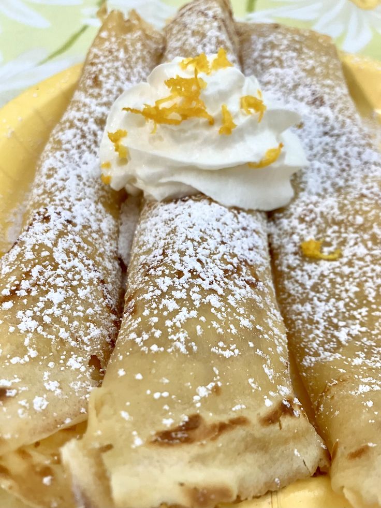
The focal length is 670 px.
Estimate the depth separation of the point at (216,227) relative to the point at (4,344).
~24 millimeters.
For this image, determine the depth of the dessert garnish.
~194 millimeters.
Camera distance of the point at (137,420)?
~146 millimeters.
